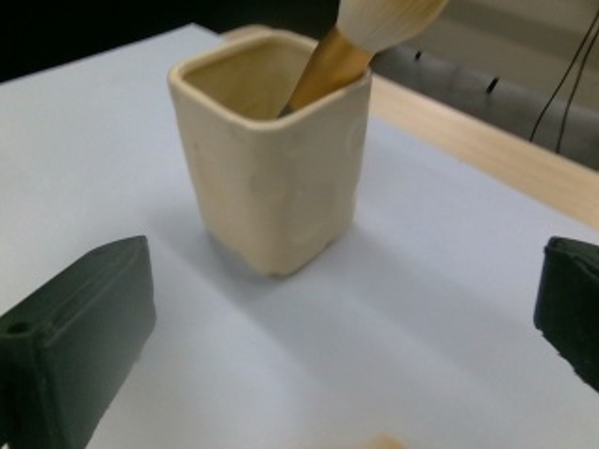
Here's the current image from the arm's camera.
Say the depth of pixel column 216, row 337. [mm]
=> roughly 219 mm
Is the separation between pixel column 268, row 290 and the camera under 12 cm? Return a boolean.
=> false
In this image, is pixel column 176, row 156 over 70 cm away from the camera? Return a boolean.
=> false
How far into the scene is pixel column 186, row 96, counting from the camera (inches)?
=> roughly 7.3 in
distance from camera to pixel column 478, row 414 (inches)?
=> roughly 7.5 in
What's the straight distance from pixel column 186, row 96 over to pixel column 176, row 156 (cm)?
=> roughly 15.1 cm
